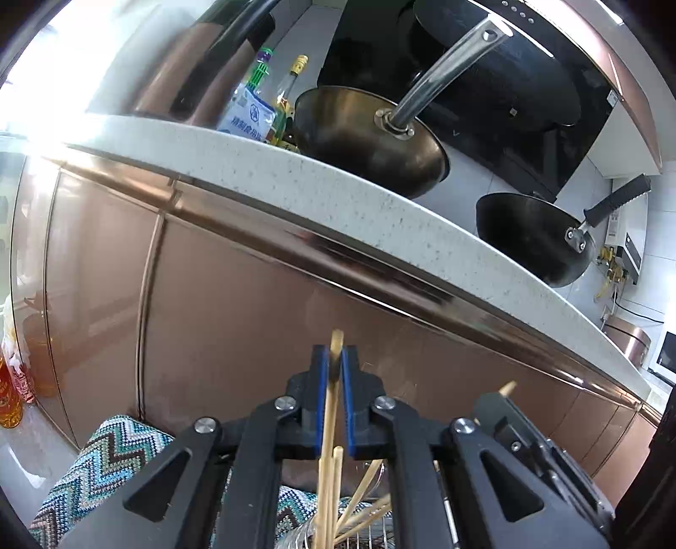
**Question:** Check whether the distance from the camera to the point at (430, 399) exceeds 50 centimeters.
**Answer:** No

**Question:** the point at (155, 429) vs the point at (335, 380), which is further away
**Answer:** The point at (155, 429)

**Question:** Which one is farther, camera-wise: the point at (365, 119) or the point at (375, 202)?
**Answer:** The point at (365, 119)

**Question:** Less than 30 centimeters between the lens and the point at (361, 296)?
**Answer:** Yes

**Question:** How far does the camera sit from the point at (267, 257)?
**Answer:** 19.7 centimeters

**Question:** distance the point at (335, 380) and the point at (430, 399)
**Answer:** 15.4 centimeters

